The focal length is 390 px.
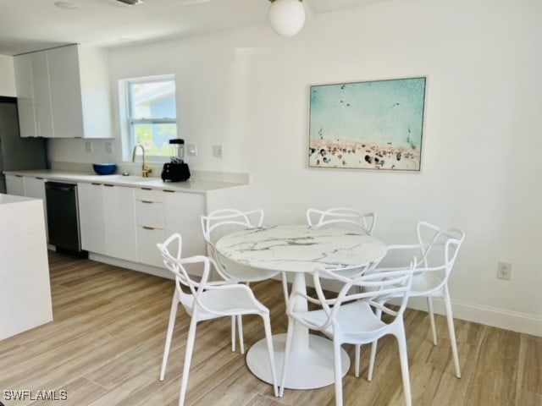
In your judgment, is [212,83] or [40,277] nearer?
[40,277]

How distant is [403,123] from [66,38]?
3270 mm

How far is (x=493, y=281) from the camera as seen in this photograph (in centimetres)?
266

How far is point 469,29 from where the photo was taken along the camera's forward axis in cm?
253

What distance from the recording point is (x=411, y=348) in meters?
2.39

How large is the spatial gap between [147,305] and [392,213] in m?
1.99

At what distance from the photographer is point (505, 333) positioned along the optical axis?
2.57 metres

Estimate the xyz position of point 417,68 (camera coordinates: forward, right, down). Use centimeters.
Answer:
(272, 101, -94)

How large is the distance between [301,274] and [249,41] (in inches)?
88.2

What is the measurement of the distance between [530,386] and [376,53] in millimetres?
2275

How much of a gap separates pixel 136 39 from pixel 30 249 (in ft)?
7.46

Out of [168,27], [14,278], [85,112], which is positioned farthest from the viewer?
[85,112]

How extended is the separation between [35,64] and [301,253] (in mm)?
4185

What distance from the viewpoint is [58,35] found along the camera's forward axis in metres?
3.68

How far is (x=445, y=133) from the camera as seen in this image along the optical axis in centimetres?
267

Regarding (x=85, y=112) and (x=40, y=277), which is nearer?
(x=40, y=277)

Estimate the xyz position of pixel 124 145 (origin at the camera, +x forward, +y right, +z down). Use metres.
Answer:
(4.42, -1.66, -0.64)

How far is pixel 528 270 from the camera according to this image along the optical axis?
254cm

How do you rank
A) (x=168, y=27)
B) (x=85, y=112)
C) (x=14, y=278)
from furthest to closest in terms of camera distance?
(x=85, y=112)
(x=168, y=27)
(x=14, y=278)

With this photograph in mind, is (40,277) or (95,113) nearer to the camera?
(40,277)

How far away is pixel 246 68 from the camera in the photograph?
345 cm

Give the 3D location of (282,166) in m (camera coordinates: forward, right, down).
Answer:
(3.37, 0.10, -0.32)

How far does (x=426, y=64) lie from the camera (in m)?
2.69
